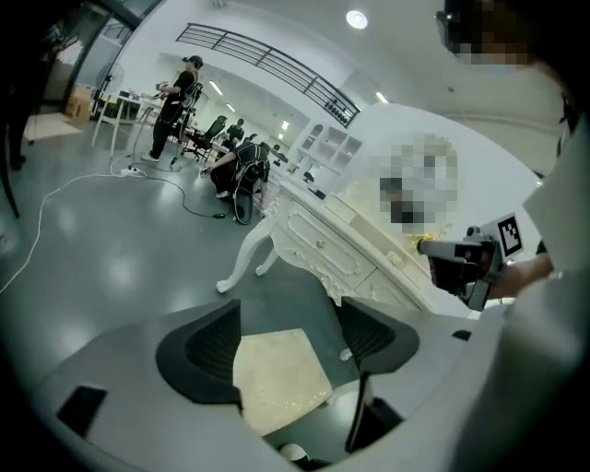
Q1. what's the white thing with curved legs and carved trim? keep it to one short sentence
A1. it's an ornate white dressing table or desk with drawers.

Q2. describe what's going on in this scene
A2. it's a fisheye view of a bright indoor space with white walls and a shiny grey-green floor, with dark gripper jaws in the foreground. a few people in dark clothes are working in the background, one standing and others bent down or seated. an ornate white piece of furniture stands near the middle, and someone close by on the right is holding a device with a black and white marker on it.

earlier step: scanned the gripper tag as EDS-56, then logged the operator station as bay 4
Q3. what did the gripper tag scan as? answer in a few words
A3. it was EDS-56

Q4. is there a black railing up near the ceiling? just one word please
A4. yes

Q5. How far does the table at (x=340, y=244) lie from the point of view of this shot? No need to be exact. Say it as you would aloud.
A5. Forty-eight centimetres

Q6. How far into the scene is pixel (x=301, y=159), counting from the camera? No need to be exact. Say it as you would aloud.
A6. Two hundred thirty-three centimetres

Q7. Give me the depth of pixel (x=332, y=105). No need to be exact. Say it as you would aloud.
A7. Three hundred two centimetres

